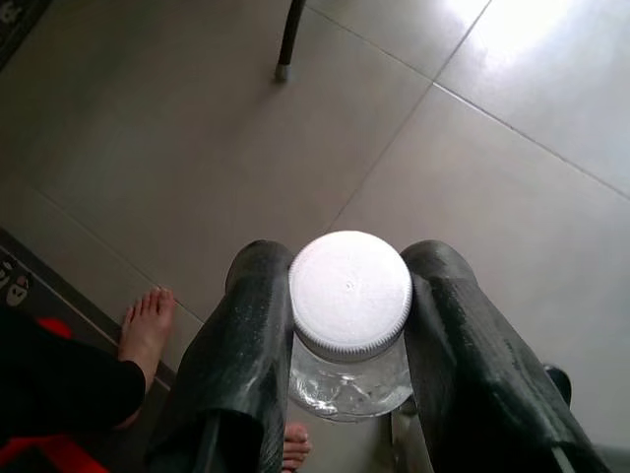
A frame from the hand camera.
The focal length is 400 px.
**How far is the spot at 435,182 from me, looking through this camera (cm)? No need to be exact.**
roughly 68 centimeters

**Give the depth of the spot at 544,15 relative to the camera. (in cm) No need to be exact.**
roughly 70 centimeters

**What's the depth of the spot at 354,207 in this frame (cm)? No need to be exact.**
roughly 69 centimeters

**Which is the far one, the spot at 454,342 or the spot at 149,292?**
the spot at 149,292

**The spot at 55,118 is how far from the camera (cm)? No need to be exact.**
roughly 87 centimeters

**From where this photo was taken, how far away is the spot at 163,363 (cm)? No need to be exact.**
roughly 68 centimeters

